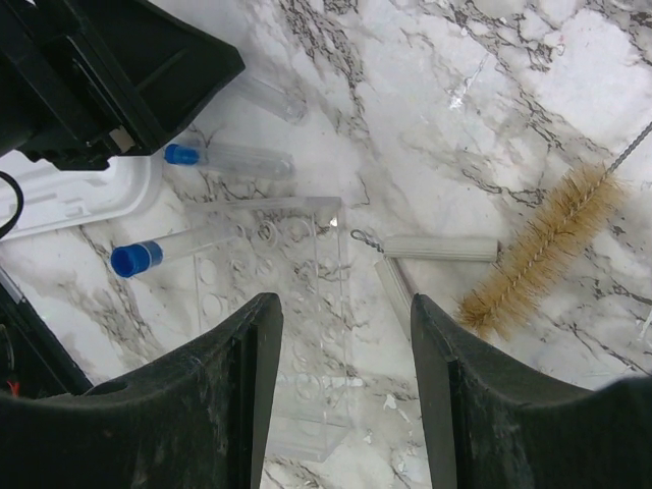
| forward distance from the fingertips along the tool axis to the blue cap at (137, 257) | 3 centimeters |
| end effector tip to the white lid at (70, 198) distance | 25 centimeters |
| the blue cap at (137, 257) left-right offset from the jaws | left: 9 centimeters |
